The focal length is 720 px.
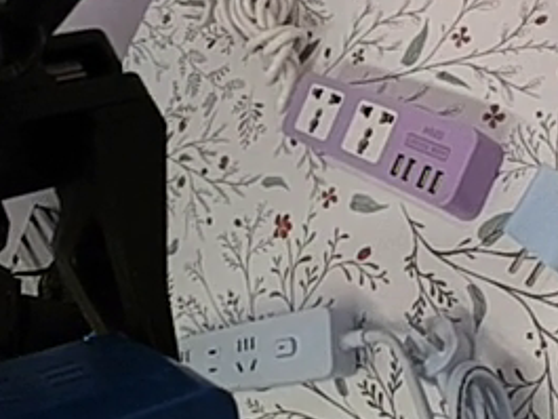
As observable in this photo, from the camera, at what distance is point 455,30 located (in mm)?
446

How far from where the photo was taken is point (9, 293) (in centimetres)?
62.5

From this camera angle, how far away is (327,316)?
1.407 ft

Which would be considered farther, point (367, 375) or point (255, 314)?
point (255, 314)

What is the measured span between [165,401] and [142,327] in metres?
0.048

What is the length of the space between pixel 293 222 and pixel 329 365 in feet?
0.412

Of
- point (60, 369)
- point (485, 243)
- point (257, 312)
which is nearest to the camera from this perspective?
point (60, 369)

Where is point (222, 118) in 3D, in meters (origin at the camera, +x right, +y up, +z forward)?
(-0.047, 0.077, 0.607)

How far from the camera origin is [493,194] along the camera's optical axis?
0.400m

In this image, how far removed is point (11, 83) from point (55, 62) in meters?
0.018

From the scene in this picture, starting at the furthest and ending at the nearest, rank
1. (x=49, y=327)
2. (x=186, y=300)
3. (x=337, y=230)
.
(x=49, y=327) > (x=186, y=300) > (x=337, y=230)

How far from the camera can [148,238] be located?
0.558 feet

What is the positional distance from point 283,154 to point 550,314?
0.819 feet

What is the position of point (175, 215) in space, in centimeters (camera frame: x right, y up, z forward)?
(-9.0, -0.5, 62.4)

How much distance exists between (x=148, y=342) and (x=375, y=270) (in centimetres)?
29.8

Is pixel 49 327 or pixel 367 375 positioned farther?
pixel 49 327

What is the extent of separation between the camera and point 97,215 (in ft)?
0.567

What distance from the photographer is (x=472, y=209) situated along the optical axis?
399mm

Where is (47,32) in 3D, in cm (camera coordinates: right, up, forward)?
(-4.3, 3.4, 12.9)

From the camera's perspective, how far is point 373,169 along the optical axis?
0.430m

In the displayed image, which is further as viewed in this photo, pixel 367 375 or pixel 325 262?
pixel 325 262

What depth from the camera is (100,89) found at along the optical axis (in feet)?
0.566

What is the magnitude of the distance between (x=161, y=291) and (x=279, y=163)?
1.235ft
